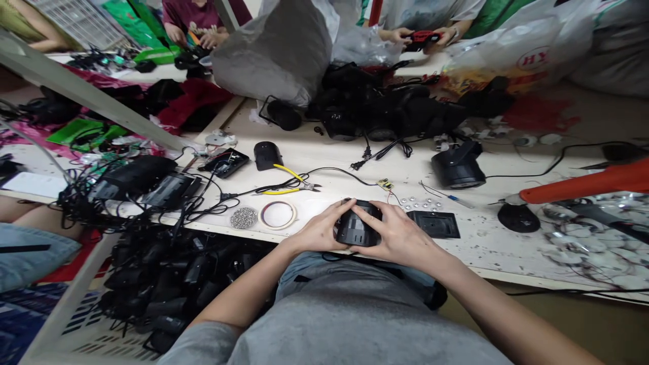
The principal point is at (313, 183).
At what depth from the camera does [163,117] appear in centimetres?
47.3

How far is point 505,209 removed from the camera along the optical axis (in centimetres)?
35.1

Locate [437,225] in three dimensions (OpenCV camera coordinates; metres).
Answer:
(0.261, 0.116, 0.331)

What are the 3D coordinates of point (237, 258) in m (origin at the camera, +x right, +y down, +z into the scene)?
(-0.350, 0.459, 0.727)

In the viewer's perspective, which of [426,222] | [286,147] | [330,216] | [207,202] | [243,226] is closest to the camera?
[330,216]

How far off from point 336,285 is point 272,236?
0.591ft

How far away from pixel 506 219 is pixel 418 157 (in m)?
0.257

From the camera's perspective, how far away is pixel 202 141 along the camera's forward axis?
50.2 cm

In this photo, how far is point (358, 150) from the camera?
1.511ft

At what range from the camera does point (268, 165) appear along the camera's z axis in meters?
0.433

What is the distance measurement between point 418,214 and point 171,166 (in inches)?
24.35

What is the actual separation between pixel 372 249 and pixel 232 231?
0.311 meters

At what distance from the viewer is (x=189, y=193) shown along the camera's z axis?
408 mm

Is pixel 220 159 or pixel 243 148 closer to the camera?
pixel 220 159

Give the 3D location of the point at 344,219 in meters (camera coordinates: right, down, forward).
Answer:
(0.064, 0.095, 0.324)

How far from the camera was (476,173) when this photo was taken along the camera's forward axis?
32.7 centimetres

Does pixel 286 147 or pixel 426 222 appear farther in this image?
pixel 286 147

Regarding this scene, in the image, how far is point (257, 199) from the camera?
408 millimetres

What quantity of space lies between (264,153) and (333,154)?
0.640 feet

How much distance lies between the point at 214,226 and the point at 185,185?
15.8 centimetres

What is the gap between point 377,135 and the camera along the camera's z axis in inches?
17.20

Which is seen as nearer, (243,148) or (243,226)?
(243,226)

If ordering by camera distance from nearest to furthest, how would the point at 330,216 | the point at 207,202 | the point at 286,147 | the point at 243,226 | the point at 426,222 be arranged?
the point at 330,216
the point at 426,222
the point at 243,226
the point at 207,202
the point at 286,147
